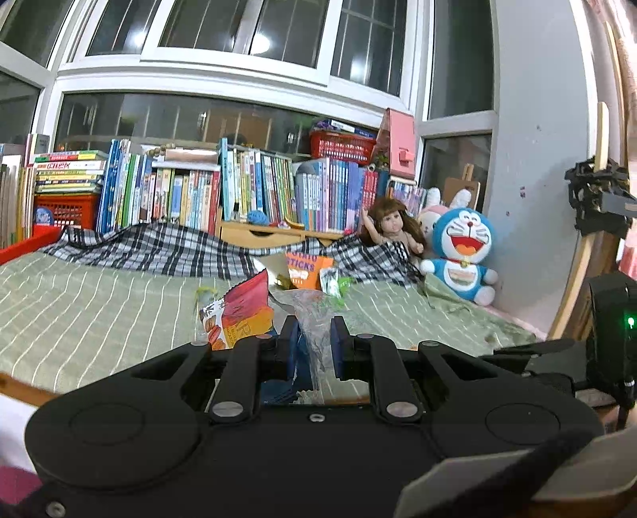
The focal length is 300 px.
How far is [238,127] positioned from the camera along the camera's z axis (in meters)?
1.044

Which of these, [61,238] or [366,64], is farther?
[366,64]

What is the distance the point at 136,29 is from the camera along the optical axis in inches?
30.30

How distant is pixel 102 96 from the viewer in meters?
0.801

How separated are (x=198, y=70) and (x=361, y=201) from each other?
0.731 m

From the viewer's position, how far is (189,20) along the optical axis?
77.4 cm

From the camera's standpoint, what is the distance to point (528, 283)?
1.980ft

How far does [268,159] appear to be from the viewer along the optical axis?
88.9 cm

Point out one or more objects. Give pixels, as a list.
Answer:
- clear plastic bag [314,311]
- red snack wrapper [243,315]

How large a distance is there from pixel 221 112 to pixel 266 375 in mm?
1134

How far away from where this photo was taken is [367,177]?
0.966 m

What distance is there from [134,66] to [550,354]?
1.242 m

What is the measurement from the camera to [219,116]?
1011 mm

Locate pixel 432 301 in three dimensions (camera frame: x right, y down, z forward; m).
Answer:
(0.270, 0.116, 0.649)

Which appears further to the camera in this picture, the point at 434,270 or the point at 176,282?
the point at 434,270

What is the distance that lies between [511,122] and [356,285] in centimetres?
64.5

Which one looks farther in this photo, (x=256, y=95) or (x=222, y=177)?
(x=256, y=95)

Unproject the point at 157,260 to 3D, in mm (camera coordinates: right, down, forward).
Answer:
(-373, 20, 632)
